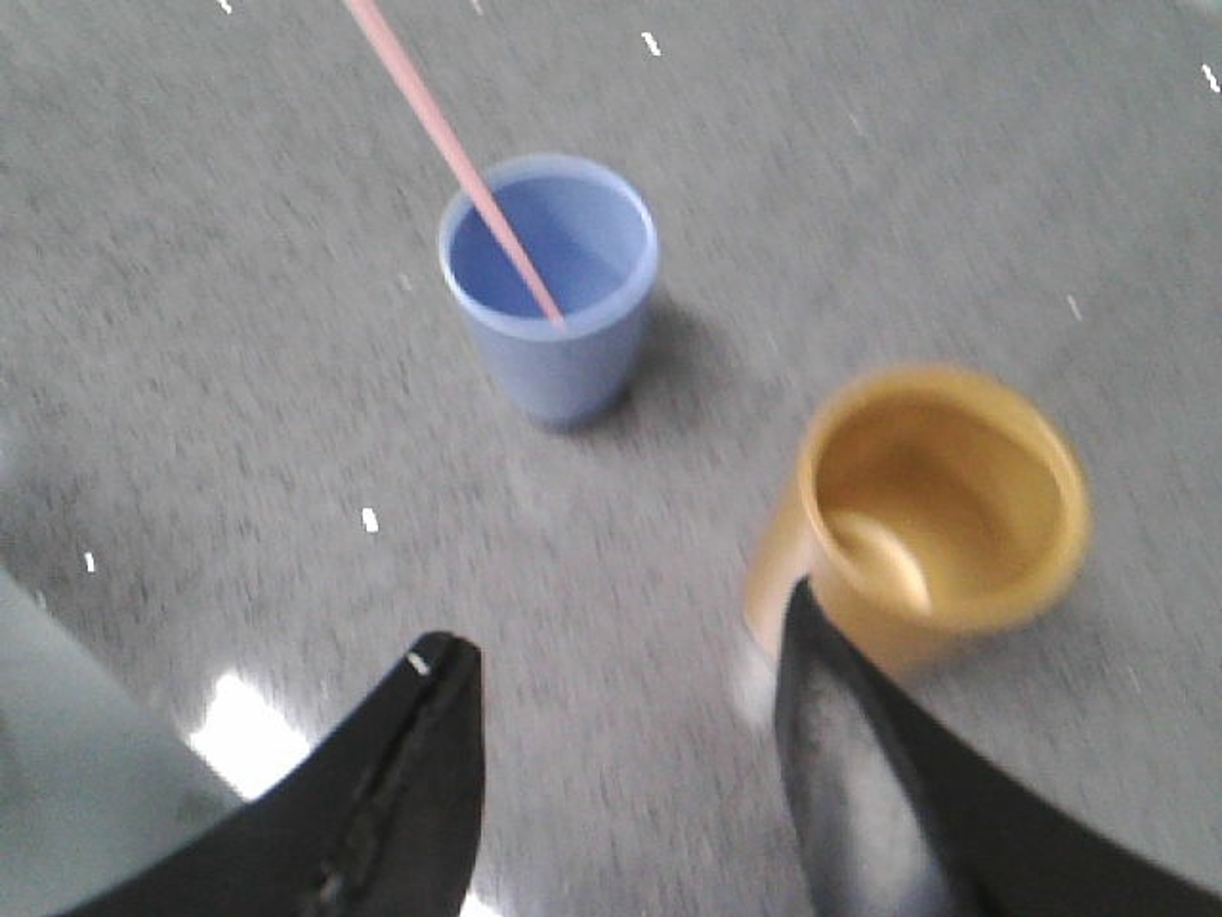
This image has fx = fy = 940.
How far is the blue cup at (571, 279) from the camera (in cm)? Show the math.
Actual size ≈ 7.4 cm
Endpoints: (470, 327), (655, 241)
Apparent size = √((655 - 470)² + (327 - 241)²) = 204 px
Distance from the camera = focal length · actual size / apparent size = 940 · 7.4 / 204 = 34.1 cm
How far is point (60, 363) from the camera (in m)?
0.444
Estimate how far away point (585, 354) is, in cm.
34.8
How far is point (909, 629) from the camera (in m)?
0.273
